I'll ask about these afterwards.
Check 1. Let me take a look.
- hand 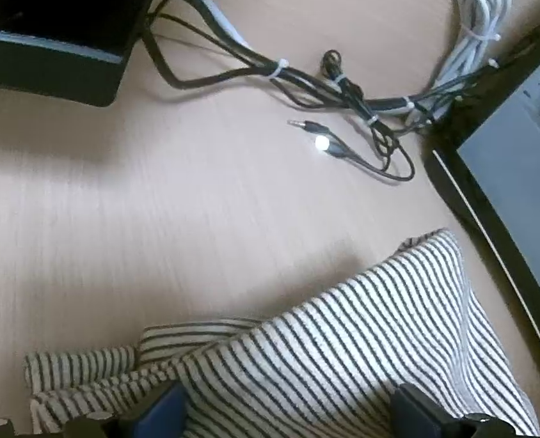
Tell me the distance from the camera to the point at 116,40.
approx. 12.5 centimeters
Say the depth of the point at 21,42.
approx. 11.3 centimeters
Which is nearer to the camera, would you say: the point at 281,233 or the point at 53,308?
the point at 53,308
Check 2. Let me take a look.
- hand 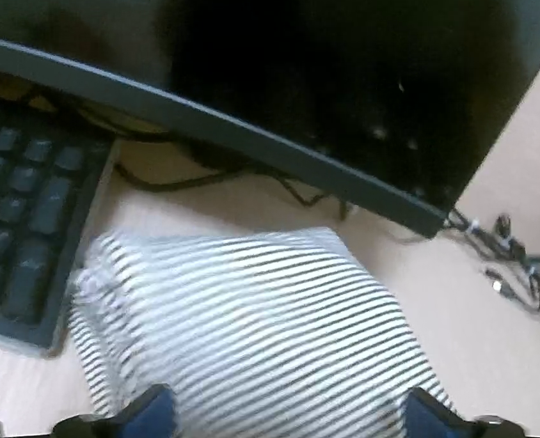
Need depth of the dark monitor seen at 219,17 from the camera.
approx. 19.2 centimeters
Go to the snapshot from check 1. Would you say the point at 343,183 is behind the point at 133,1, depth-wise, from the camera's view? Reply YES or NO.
YES
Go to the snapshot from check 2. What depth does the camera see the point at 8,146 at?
approx. 20.9 centimeters
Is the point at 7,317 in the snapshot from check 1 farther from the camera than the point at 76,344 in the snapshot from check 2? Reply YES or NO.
NO
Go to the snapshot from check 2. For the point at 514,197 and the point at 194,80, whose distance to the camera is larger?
the point at 514,197
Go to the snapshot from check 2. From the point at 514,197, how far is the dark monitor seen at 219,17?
approx. 42.9 centimeters
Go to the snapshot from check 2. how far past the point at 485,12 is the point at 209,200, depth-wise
approx. 14.5 centimeters
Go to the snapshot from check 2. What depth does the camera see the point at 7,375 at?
approx. 17.3 centimeters
